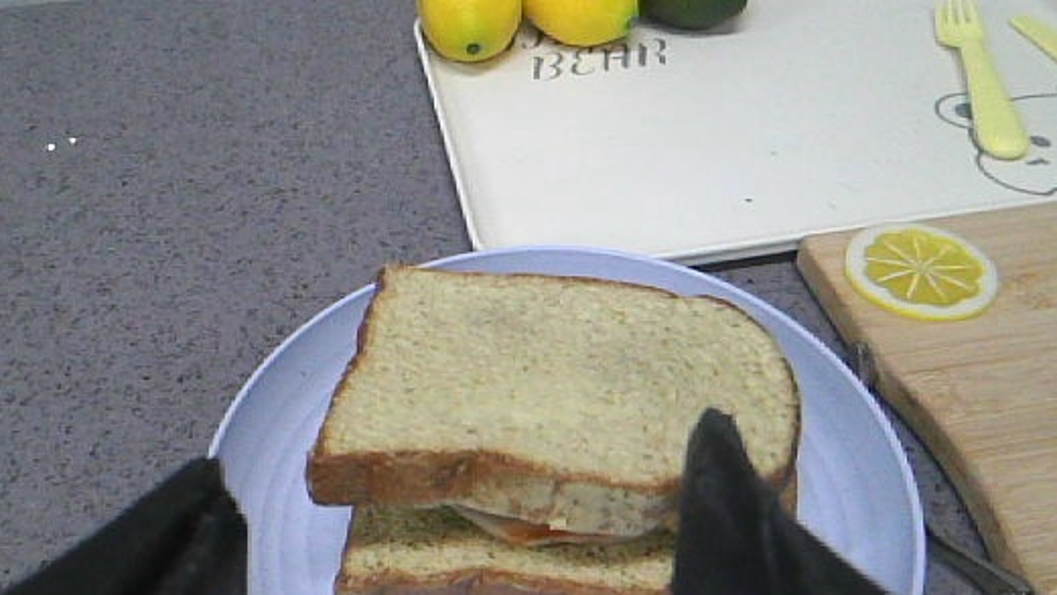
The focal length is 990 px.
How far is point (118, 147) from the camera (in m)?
0.53
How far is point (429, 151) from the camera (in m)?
0.52
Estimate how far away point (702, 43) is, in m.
0.58
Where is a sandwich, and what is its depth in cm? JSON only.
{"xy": [512, 413], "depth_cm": 29.6}
